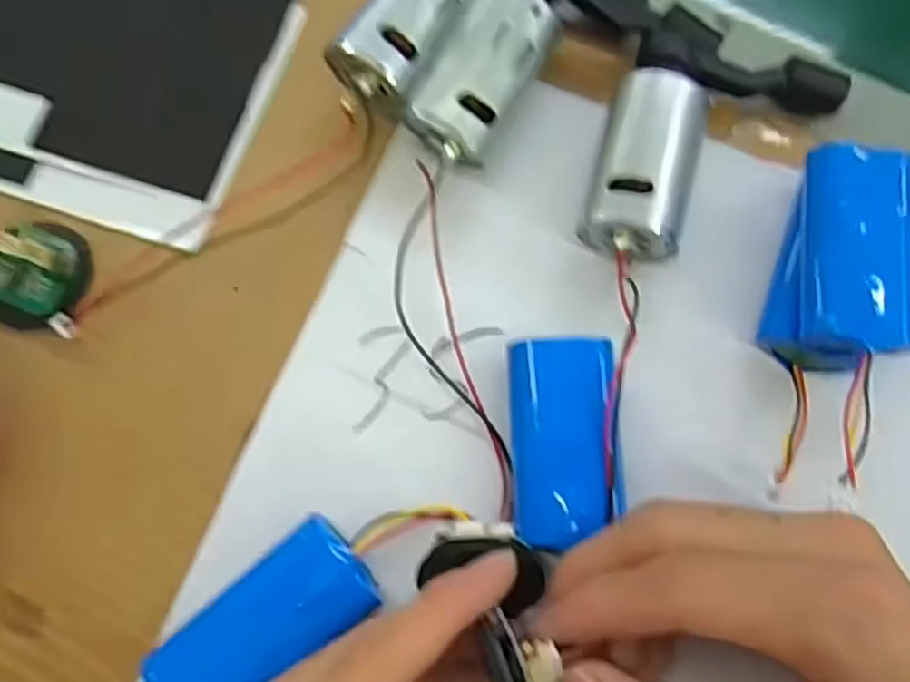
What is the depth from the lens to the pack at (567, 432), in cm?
23.7
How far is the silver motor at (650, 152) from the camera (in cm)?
25.6
